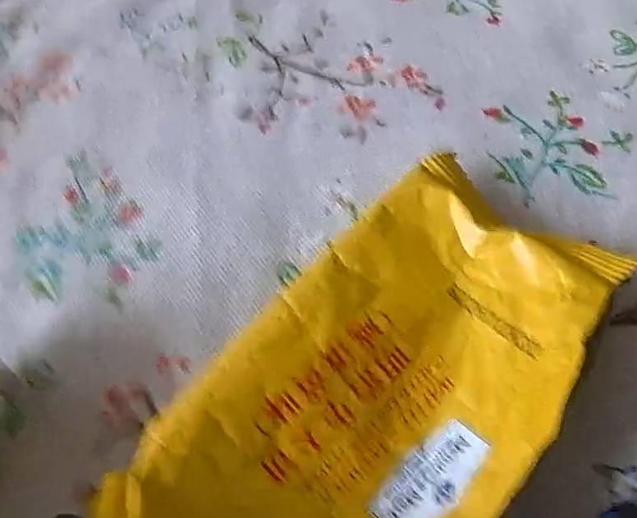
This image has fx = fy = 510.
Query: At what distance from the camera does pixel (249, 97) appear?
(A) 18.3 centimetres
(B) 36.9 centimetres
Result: (A)
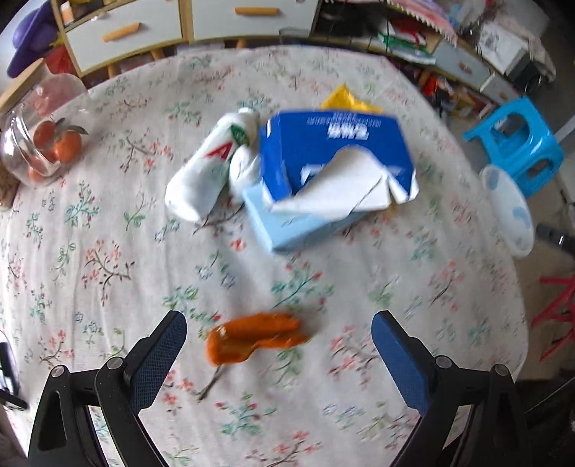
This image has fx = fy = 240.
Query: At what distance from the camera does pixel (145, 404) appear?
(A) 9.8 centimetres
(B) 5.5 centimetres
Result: (B)
